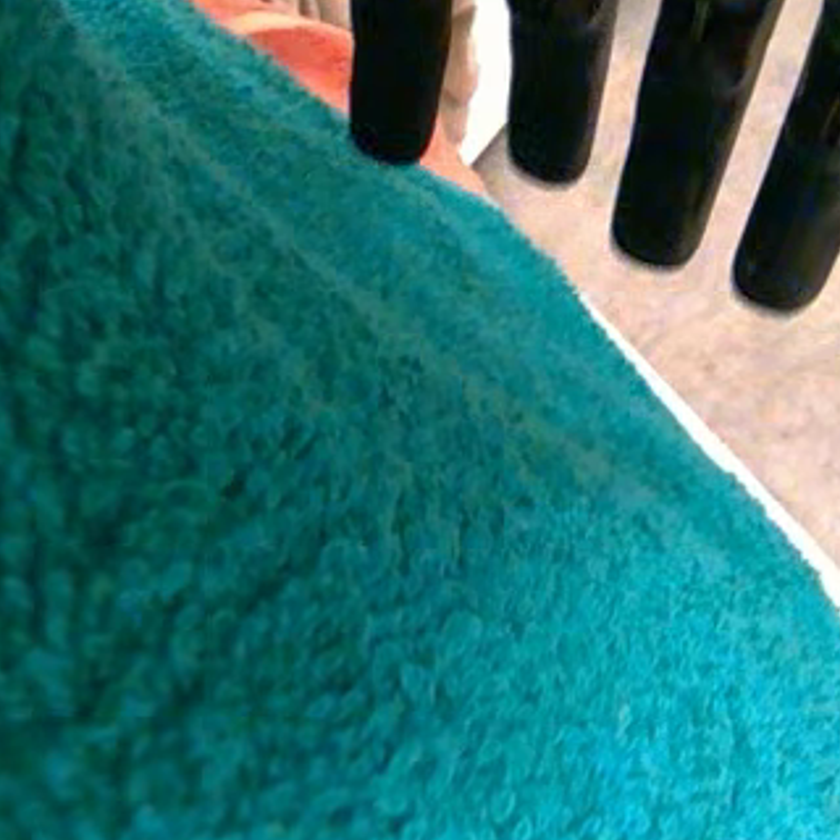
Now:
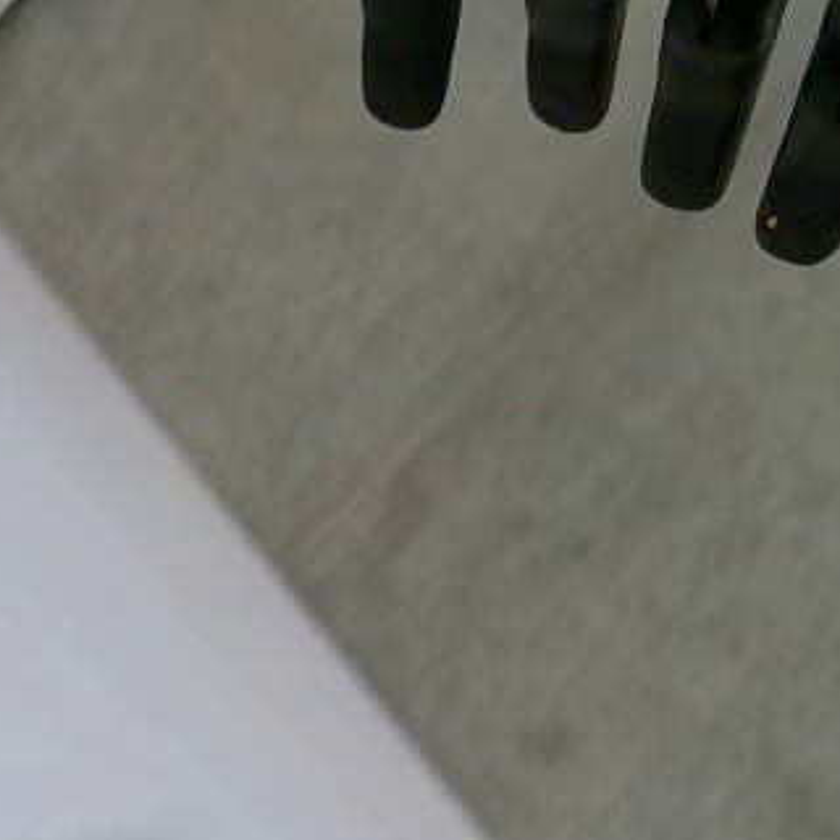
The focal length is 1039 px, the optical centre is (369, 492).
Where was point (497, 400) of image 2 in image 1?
out of view
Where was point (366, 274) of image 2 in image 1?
out of view
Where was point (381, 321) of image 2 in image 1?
out of view
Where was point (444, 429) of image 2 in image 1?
out of view
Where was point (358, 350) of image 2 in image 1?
out of view
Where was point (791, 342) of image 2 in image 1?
out of view
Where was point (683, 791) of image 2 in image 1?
out of view
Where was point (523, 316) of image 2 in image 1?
out of view
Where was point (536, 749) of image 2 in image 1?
out of view
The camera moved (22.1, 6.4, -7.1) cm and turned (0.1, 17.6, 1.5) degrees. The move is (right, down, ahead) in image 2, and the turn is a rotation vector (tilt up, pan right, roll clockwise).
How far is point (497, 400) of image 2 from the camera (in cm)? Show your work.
In image 1: out of view, so can't triangulate
Depth by eye ≈ 69.0 cm
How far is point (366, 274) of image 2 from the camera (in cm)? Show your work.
In image 1: out of view, so can't triangulate
Depth by eye ≈ 74.4 cm
